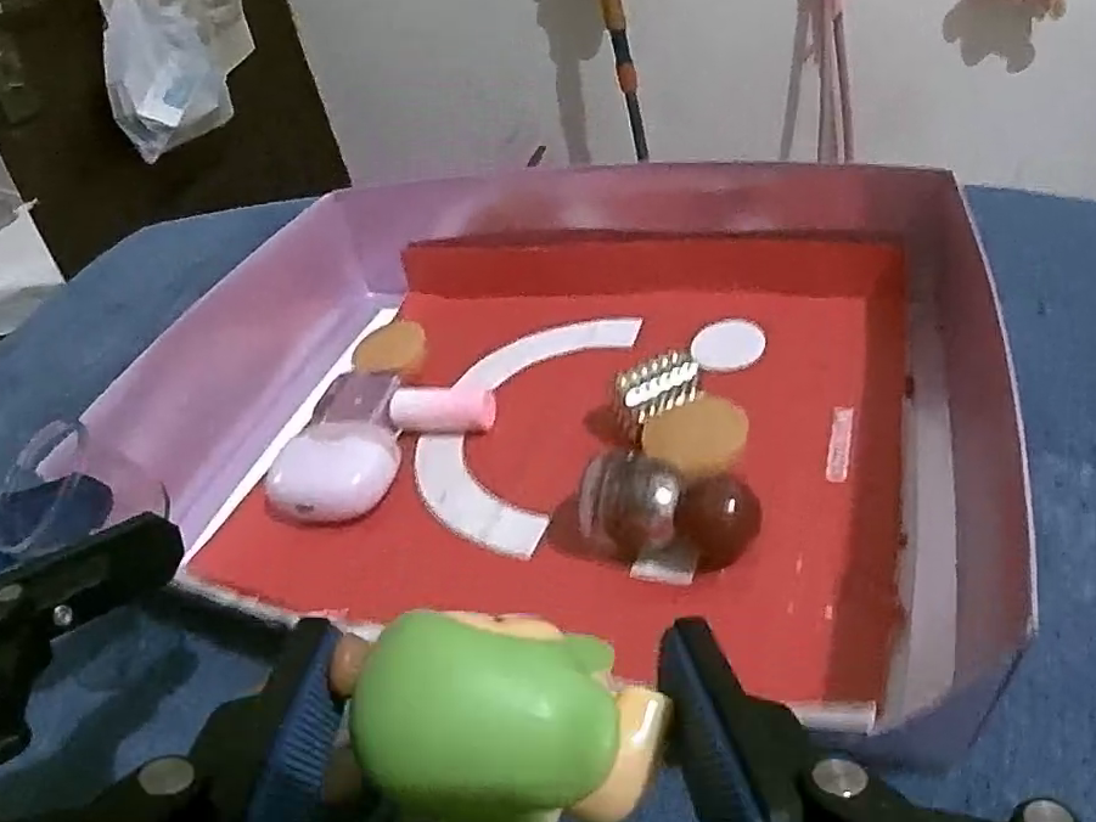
Working up from the photo's lower edge, would the brown ball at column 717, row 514 be met sooner than the green mushroom toy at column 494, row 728? no
In a camera frame with z pointing forward, is the z-offset from the brown ball to the green mushroom toy negative or positive? negative
Looking at the front of a transparency of this image, is the green mushroom toy on the right or left of the brown ball? left
With y measured downward from the top of the image, whose center has the higher y number, the green mushroom toy or the brown ball? the green mushroom toy
If someone behind the camera can't find the brown ball, should I say check to the left or right of the green mushroom toy? right
Towing the green mushroom toy and the brown ball away from the lens together, is the brown ball the trailing one? no
